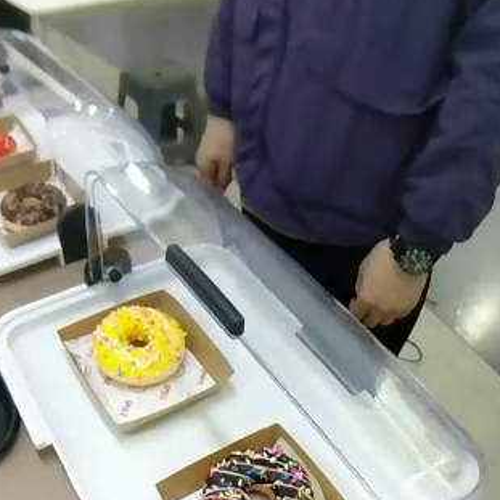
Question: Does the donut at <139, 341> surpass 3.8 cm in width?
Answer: yes

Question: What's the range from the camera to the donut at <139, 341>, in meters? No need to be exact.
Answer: 0.60 m

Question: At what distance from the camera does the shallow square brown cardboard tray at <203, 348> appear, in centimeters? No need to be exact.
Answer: 59 cm

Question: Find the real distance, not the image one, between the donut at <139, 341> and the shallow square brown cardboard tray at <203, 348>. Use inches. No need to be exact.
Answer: 3 in

